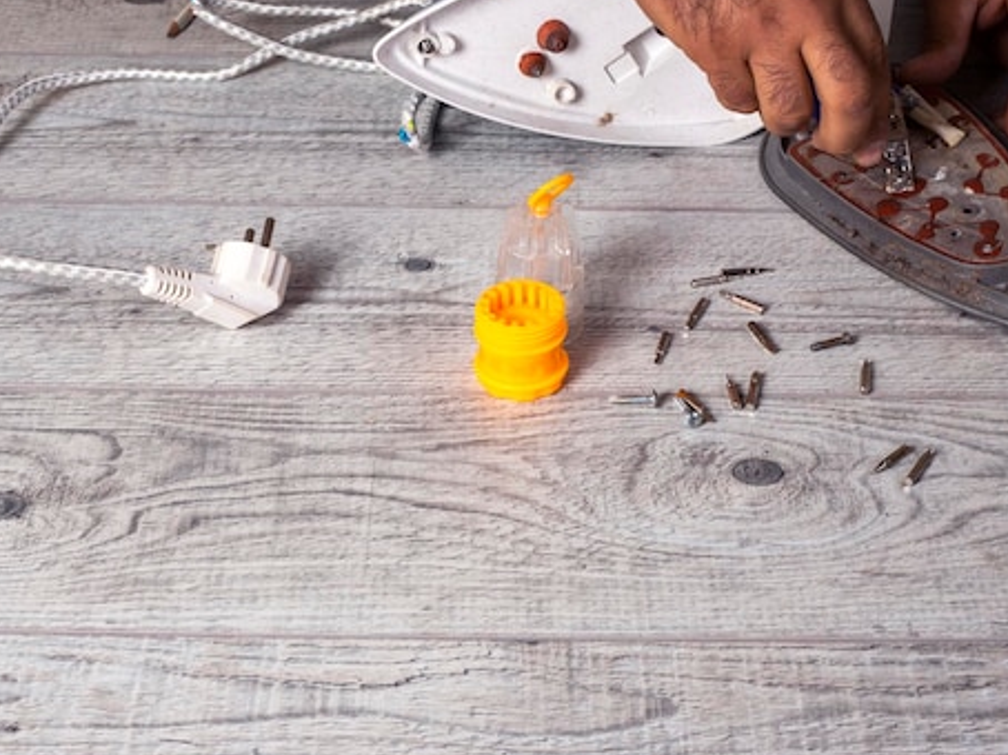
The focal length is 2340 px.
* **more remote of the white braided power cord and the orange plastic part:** The white braided power cord
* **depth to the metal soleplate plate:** 1115 millimeters
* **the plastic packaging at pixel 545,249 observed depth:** 1089 millimeters
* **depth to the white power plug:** 1067 millimeters
